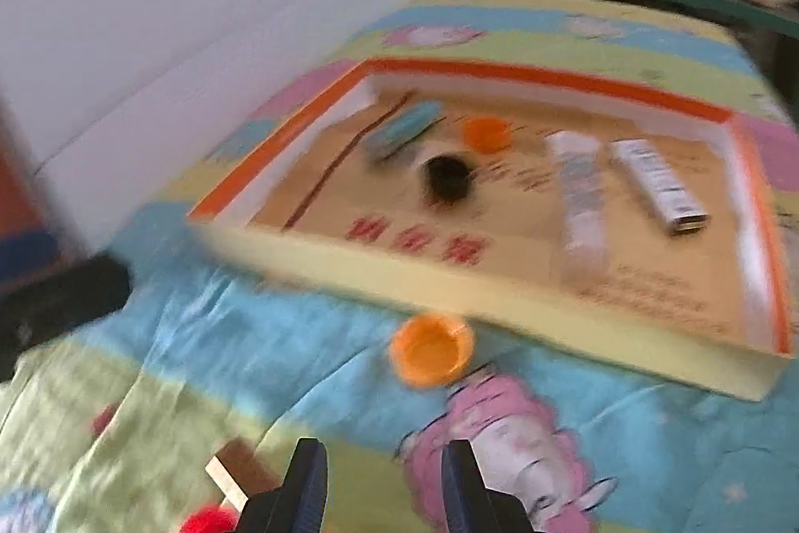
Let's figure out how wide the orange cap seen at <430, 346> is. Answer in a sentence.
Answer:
The width of the orange cap seen at <430, 346> is 3.5 centimeters.
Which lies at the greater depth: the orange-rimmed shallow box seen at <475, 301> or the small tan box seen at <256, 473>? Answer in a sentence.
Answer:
Of the orange-rimmed shallow box seen at <475, 301> and the small tan box seen at <256, 473>, the camera is farther from the orange-rimmed shallow box.
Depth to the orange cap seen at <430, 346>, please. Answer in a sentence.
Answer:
In this image, the depth of the orange cap seen at <430, 346> is roughly 20.4 centimeters.
